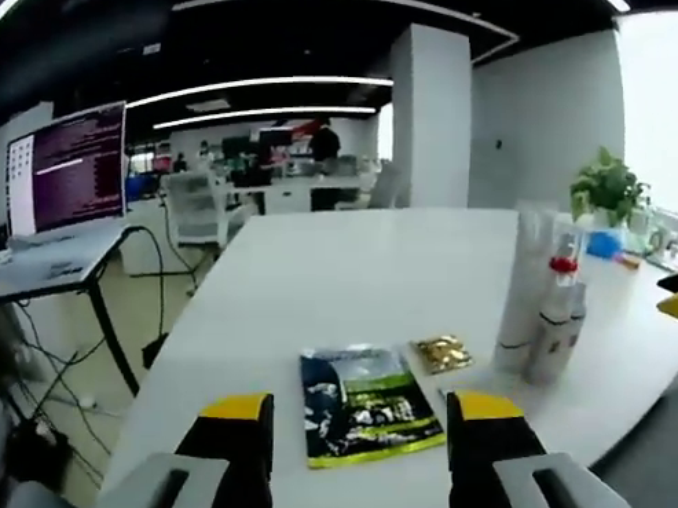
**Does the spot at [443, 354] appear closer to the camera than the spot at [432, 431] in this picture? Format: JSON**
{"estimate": false}

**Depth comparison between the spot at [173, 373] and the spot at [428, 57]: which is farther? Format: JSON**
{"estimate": "spot at [428, 57]"}

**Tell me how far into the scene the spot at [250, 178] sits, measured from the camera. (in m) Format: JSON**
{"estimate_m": 2.653}

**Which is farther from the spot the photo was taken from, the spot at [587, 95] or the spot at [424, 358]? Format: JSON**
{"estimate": "spot at [587, 95]"}

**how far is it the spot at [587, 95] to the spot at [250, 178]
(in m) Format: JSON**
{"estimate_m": 3.382}

